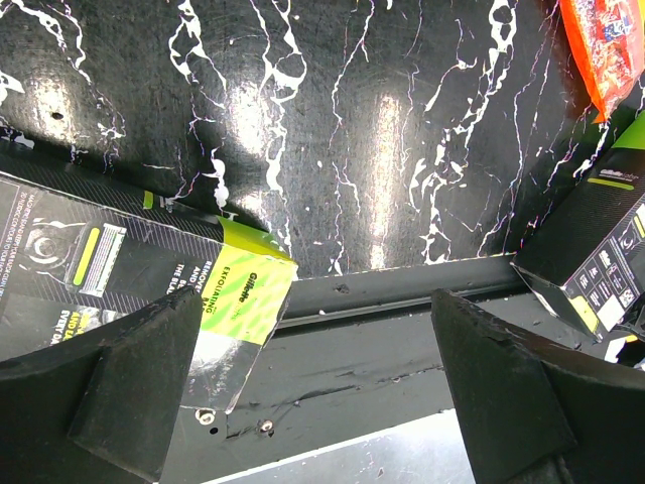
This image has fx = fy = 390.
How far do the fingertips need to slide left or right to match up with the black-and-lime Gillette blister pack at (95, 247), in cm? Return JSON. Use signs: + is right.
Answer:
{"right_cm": -10}
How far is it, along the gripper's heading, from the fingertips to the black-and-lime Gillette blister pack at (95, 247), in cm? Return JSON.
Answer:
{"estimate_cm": 3}
